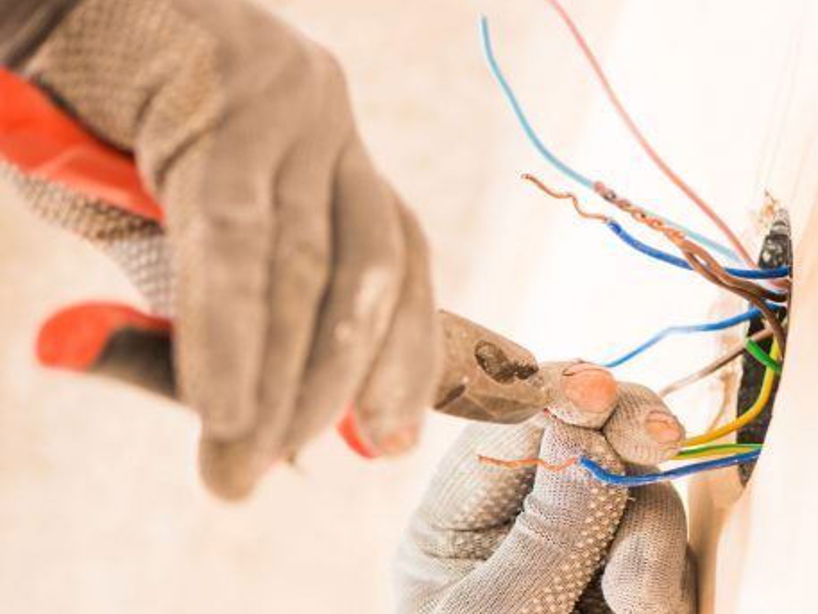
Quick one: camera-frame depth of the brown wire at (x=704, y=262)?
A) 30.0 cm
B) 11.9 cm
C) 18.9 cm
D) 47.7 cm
D
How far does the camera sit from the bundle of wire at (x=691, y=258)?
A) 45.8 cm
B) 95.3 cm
A
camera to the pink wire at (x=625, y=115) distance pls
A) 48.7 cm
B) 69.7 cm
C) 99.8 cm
A
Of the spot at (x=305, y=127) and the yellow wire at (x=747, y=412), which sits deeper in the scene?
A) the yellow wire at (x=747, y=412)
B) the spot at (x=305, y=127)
A
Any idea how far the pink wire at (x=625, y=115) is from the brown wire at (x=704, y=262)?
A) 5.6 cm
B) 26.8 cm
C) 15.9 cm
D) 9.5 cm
A
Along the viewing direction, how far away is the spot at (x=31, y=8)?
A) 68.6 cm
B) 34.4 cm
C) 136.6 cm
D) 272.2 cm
B
